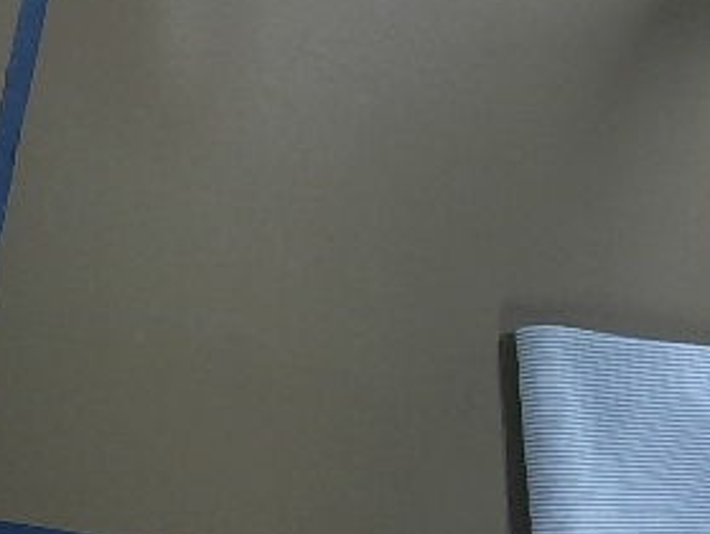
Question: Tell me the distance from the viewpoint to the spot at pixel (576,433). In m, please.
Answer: Estimated at 0.544 metres.

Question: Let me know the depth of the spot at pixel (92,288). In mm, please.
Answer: Depth: 442 millimetres.

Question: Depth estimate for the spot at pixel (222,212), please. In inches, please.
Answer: 18.9 inches from the camera.

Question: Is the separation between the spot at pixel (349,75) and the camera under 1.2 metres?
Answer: Yes.

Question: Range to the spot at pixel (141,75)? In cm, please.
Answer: Around 47.2 centimetres.

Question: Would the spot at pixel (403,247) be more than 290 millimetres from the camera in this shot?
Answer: Yes.

